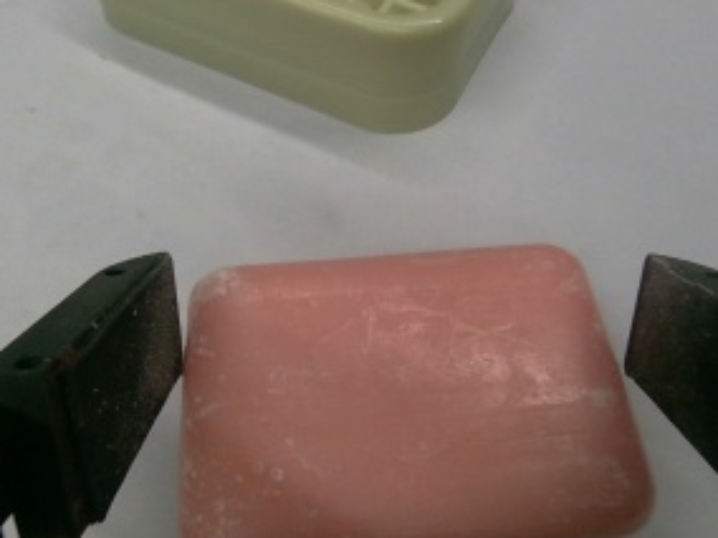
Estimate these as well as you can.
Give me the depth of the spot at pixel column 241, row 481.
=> It's roughly 88mm from the lens.
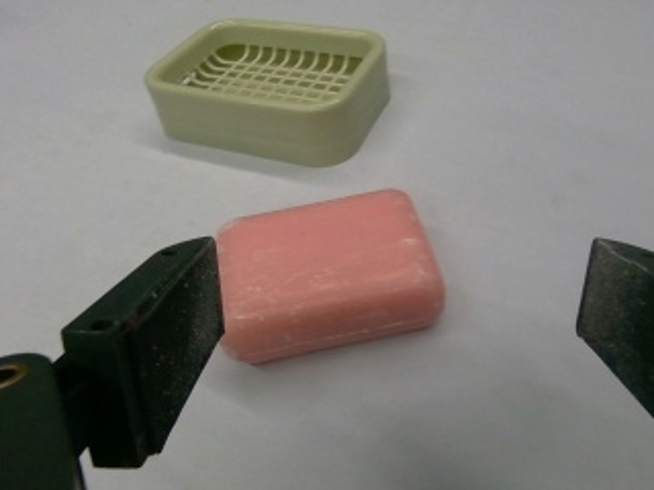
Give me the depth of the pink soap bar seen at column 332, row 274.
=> It's roughly 149mm from the lens.
